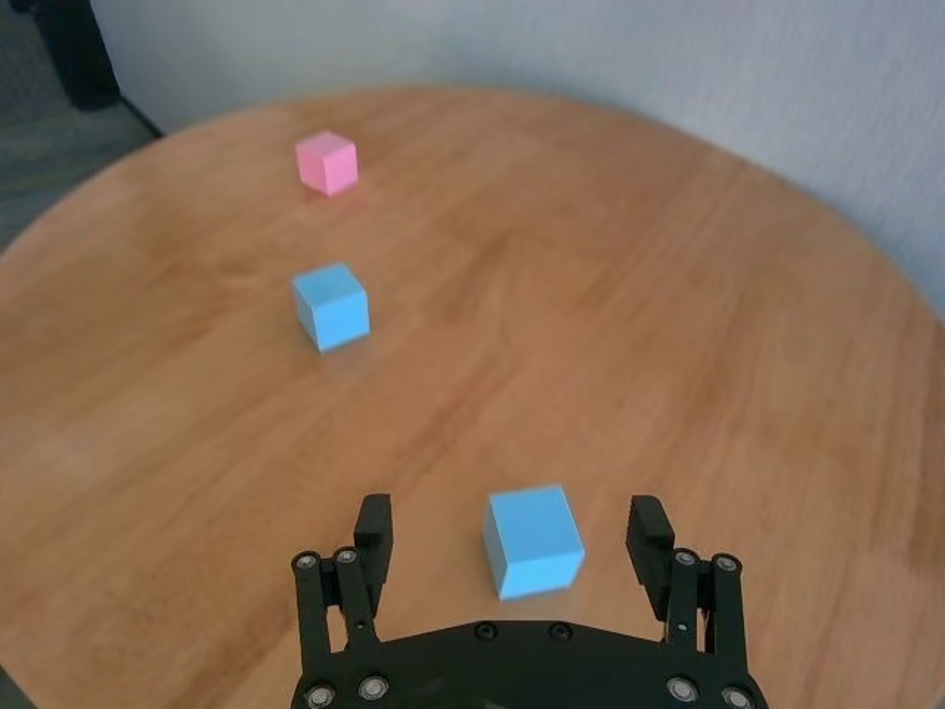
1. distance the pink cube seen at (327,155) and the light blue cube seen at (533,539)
About 12 in.
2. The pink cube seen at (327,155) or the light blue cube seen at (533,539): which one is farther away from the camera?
The pink cube.
